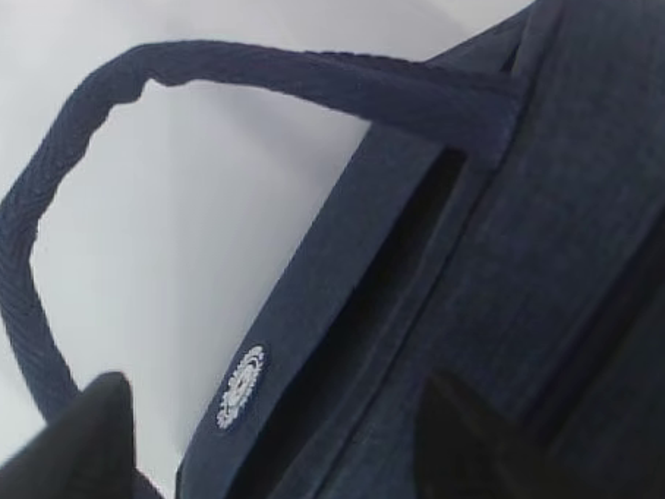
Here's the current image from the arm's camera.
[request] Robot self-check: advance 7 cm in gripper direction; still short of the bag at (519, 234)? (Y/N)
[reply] N
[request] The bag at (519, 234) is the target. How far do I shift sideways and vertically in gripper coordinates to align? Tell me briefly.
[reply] Shift 4.7 cm right and 2.5 cm up.
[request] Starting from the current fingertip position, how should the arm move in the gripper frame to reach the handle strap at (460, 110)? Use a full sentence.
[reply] The move is 3.6 cm right, 4.8 cm up and 4.1 cm forward.
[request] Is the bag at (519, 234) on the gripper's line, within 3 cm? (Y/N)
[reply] N
